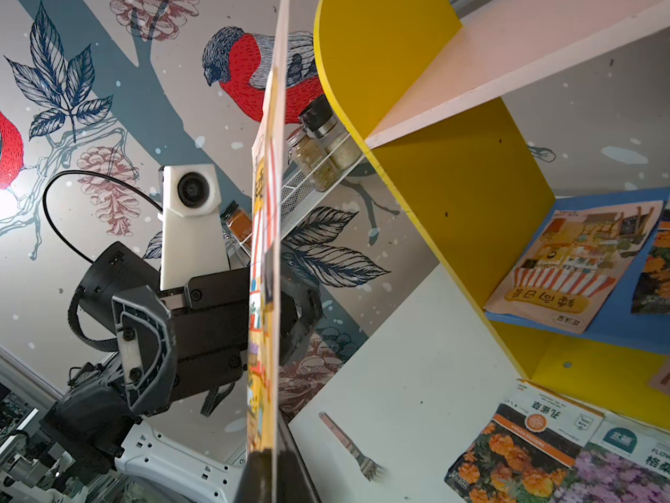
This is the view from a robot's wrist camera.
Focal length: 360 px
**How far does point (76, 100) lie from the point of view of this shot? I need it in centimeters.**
60.2 centimeters

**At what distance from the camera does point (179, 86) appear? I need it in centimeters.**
67.3 centimeters

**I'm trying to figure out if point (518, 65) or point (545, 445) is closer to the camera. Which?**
point (518, 65)

